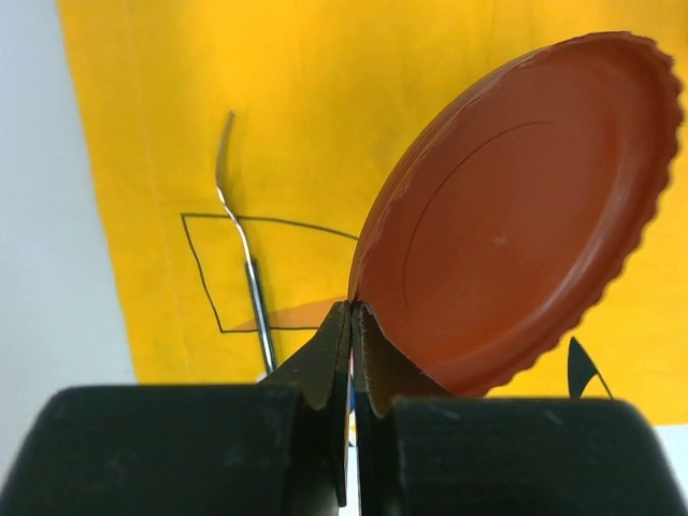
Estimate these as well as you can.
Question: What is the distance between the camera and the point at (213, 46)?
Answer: 26.7 centimetres

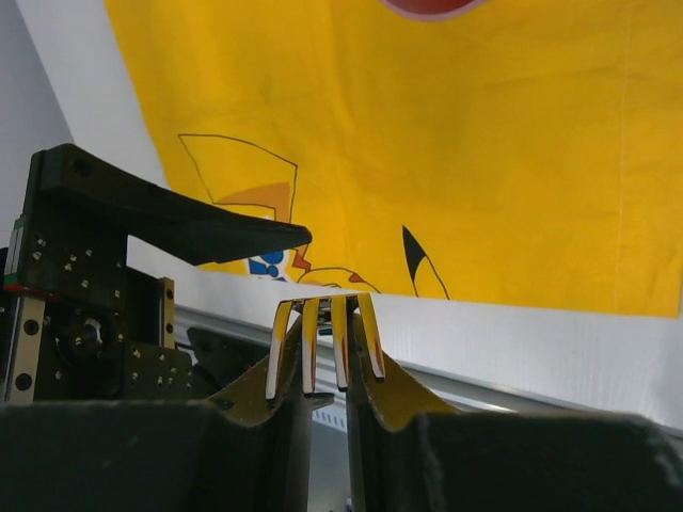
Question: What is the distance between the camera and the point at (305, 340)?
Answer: 11.0 centimetres

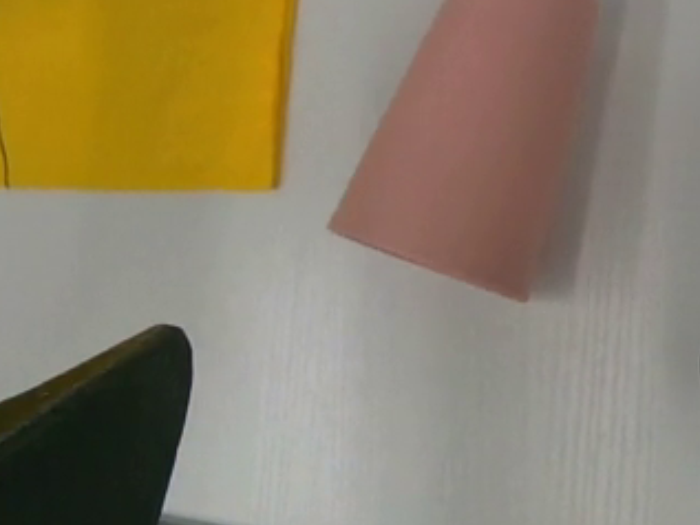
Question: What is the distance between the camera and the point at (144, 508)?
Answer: 13.5 centimetres

